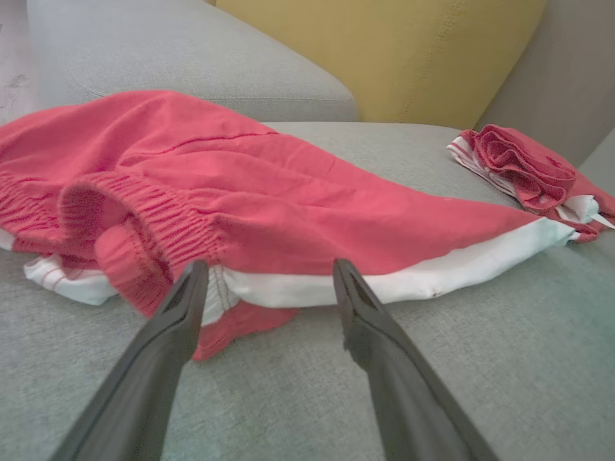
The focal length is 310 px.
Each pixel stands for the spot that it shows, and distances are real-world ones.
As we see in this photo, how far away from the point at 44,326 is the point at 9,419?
0.034 m

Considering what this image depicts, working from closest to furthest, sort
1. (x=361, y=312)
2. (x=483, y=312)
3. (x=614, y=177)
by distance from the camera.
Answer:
1. (x=361, y=312)
2. (x=483, y=312)
3. (x=614, y=177)

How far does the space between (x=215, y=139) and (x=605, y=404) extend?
0.854ft

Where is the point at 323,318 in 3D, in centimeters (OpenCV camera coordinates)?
(0.7, 4.3, 15.4)

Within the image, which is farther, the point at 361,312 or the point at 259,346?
the point at 259,346

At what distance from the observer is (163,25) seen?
1.909 feet

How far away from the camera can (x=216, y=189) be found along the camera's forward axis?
0.124 m

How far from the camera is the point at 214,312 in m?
0.113

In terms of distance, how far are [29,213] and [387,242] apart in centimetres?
16.7

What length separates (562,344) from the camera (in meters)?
0.200

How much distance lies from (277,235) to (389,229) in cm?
7.5

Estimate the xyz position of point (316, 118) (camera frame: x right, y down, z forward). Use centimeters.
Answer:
(1.6, -21.0, 60.6)

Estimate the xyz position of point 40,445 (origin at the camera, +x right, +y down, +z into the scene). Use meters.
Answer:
(-0.084, 0.068, 0.083)

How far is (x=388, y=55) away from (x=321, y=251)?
0.659 metres

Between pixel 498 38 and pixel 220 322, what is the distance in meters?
0.775

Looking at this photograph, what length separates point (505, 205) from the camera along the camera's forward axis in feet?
1.071

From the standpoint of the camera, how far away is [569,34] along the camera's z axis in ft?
2.238

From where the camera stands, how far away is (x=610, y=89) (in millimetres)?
658

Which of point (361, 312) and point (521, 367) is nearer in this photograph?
point (361, 312)

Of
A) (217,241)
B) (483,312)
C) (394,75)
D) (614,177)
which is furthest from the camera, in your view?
(614,177)

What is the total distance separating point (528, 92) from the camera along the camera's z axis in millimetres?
754

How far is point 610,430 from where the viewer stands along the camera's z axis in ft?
0.554

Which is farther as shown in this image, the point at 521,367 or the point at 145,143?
the point at 521,367
